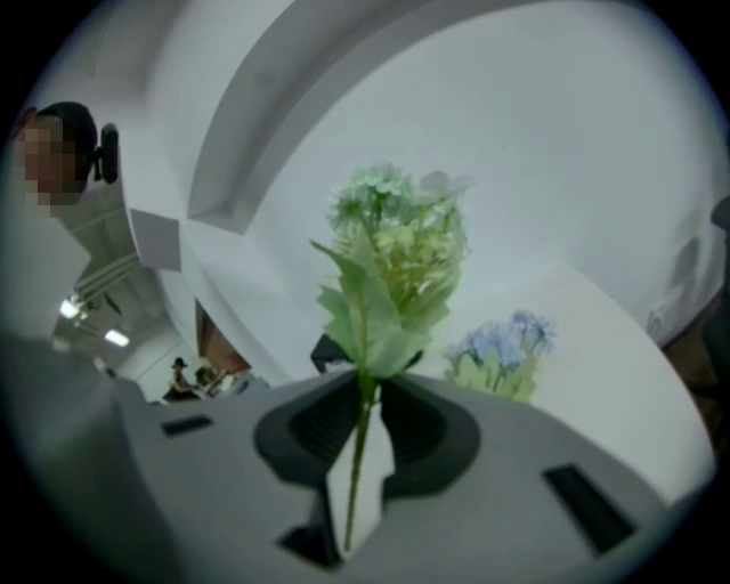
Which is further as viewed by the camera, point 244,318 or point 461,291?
point 244,318

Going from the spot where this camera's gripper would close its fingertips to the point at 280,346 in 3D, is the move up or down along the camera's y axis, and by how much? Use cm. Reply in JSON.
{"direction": "down", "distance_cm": 14.8}

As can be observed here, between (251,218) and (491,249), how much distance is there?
0.709m

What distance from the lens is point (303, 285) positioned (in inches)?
22.04

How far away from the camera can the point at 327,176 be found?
14.21 inches

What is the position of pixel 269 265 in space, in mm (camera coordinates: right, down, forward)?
(-358, -79, 578)

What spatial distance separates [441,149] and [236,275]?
0.666 meters

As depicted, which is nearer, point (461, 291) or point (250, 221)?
point (461, 291)

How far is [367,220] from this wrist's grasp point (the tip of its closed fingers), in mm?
98

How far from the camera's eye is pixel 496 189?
0.258 metres

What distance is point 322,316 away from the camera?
0.598 m

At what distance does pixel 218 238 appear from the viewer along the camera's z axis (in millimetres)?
481

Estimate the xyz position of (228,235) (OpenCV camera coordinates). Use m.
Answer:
(-0.506, -0.187, 0.513)

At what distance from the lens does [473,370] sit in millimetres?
178

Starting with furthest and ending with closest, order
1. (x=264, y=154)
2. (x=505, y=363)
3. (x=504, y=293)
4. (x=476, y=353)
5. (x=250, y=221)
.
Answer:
(x=250, y=221) → (x=264, y=154) → (x=504, y=293) → (x=476, y=353) → (x=505, y=363)

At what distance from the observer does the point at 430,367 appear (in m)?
0.313

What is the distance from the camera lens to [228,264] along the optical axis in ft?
1.597

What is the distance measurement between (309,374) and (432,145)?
737mm

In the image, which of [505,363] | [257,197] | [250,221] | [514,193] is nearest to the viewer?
[505,363]

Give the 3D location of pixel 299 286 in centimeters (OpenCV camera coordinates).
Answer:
(-23.6, 0.0, 57.1)

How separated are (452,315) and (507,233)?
22.6cm

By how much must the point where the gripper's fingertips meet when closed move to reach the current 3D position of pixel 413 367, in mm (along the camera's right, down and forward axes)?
(105, 121, 234)

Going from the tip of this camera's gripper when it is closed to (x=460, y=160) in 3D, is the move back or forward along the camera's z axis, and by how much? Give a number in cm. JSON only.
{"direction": "forward", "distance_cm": 15.2}

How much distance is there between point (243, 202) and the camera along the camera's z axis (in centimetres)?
48.8

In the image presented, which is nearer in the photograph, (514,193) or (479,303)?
(514,193)

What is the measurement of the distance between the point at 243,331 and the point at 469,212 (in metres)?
0.725

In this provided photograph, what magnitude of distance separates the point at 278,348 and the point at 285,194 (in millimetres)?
480
